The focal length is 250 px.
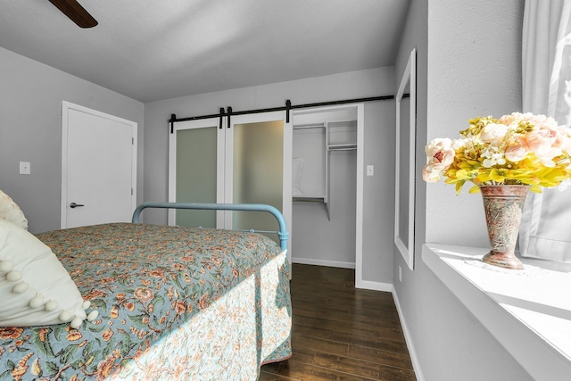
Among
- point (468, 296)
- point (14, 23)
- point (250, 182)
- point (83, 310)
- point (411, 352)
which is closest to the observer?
point (83, 310)

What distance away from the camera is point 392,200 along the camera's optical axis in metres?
2.72

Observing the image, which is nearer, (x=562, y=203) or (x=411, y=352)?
(x=562, y=203)

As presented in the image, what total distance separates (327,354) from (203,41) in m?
2.74

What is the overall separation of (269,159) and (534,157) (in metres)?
2.67

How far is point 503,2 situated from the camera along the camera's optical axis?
1.12m

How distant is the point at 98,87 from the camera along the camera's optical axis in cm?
328

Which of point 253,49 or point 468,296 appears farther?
point 253,49

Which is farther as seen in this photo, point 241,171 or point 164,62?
point 241,171

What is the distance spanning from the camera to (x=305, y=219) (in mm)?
3936

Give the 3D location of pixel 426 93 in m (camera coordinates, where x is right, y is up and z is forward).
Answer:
(0.71, 0.49, 1.26)

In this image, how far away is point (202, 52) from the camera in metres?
2.48

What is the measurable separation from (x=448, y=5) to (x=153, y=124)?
3.91m

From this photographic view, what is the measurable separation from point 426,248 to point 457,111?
66 centimetres

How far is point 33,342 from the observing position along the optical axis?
0.50m

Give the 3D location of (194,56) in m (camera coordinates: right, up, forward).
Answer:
(-0.94, 1.37, 2.56)

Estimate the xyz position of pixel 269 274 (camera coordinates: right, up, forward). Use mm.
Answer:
(-93, -499, 1488)

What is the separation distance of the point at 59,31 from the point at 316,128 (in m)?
2.95

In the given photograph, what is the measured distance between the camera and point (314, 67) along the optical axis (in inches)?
110

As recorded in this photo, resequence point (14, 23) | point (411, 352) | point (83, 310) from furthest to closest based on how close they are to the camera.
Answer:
1. point (14, 23)
2. point (411, 352)
3. point (83, 310)

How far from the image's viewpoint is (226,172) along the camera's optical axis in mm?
3385

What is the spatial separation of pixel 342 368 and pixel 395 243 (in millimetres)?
1296

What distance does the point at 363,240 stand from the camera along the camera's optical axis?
2.84 m
